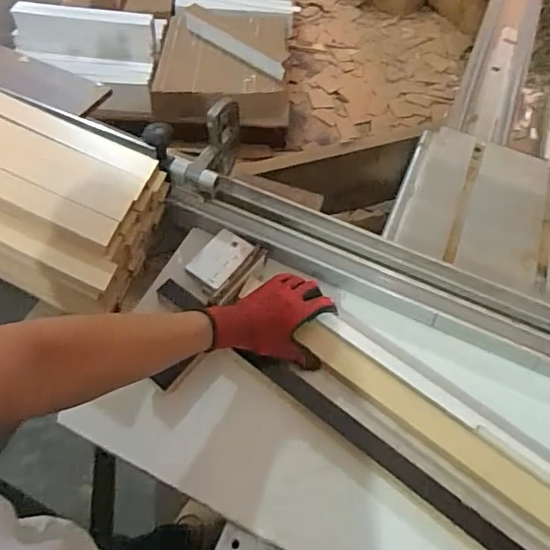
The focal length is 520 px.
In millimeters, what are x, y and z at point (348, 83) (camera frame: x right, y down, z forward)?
(346, -901, 2301)

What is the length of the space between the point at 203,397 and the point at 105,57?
178.7 centimetres

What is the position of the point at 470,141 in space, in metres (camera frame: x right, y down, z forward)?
(0.390, -0.268, 0.995)

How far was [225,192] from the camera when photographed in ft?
2.673

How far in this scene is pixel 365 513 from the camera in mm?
658

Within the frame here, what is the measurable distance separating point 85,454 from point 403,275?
1087 millimetres

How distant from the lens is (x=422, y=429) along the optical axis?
682 millimetres

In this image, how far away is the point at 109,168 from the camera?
0.733m

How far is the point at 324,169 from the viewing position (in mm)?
1758

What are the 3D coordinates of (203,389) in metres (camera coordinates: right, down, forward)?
(-0.093, 0.142, 0.702)

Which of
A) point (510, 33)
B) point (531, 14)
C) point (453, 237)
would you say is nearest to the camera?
point (453, 237)

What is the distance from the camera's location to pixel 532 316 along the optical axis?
74.2cm

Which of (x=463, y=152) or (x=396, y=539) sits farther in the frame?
(x=463, y=152)

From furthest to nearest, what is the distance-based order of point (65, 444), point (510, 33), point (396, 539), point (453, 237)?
point (65, 444)
point (510, 33)
point (453, 237)
point (396, 539)

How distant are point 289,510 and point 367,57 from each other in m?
2.250

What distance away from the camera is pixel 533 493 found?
0.649m

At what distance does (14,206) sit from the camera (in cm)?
70.2

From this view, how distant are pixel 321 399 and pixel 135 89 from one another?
1.558 m

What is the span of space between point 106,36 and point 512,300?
74.20 inches

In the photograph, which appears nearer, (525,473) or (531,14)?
(525,473)

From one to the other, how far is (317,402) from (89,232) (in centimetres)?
36.8

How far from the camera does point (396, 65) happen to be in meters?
2.378

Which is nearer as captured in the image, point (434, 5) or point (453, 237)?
point (453, 237)
